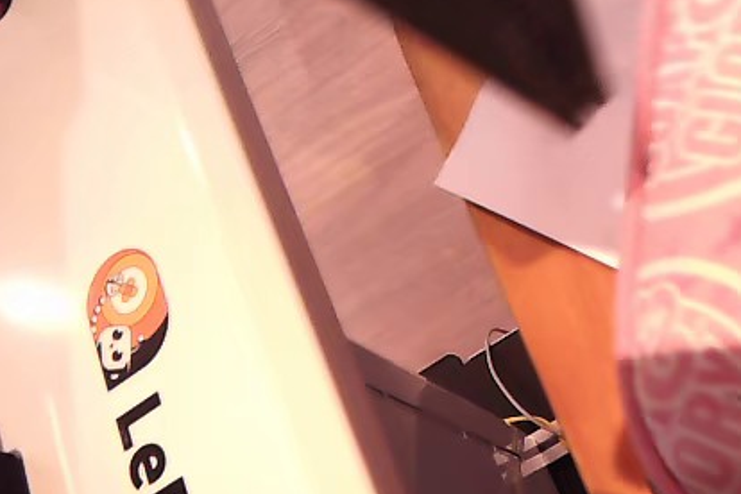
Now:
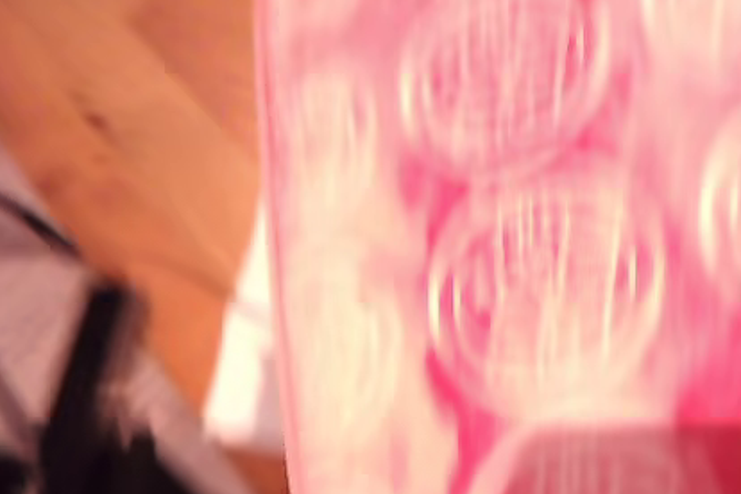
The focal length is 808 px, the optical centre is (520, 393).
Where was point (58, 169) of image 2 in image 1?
out of view
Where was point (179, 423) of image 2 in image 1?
[413, 147]
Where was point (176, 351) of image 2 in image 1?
[428, 59]
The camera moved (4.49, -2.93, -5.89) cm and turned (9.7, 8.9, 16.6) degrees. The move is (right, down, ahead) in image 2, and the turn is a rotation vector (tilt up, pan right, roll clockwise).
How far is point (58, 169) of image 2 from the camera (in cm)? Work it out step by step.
In image 1: out of view, so can't triangulate
Depth by eye ≈ 38.9 cm
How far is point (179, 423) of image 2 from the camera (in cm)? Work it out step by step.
In image 1: (413, 147)
Lens distortion: small
With the camera's turn undone = (413, 147) rotated by (-9.7, -8.9, -16.6) degrees = (241, 341)
Disparity in y = 341 − 423 = -82 px
Pixels from centre = 341 − 393 = -52 px
Depth = (focal length × move down − pixels from centre × move ahead) / disparity = (808 × (-2.93) − (-52) × (-5.89)) / (-82) = (-2367.44 − 306.28) / (-82) = -2673.72 / (-82) = 32.6 cm
